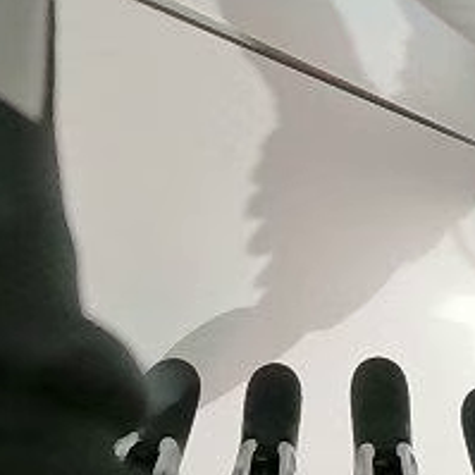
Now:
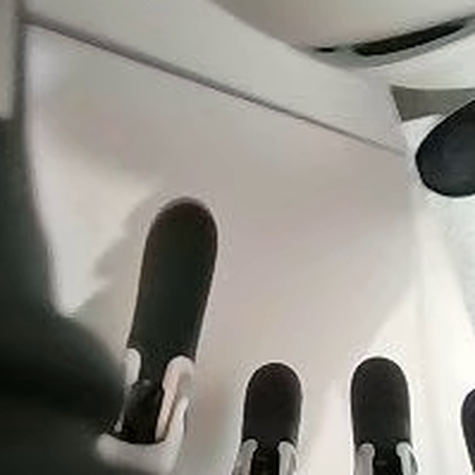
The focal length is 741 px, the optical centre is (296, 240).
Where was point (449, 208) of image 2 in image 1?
out of view
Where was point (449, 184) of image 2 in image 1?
out of view
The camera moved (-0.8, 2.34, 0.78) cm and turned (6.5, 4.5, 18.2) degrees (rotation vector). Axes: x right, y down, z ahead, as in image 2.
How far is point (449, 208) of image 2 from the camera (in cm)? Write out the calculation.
In image 1: out of view, so can't triangulate
Depth by eye ~ 59.4 cm
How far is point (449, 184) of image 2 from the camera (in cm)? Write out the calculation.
In image 1: out of view, so can't triangulate
Depth by eye ~ 56.0 cm
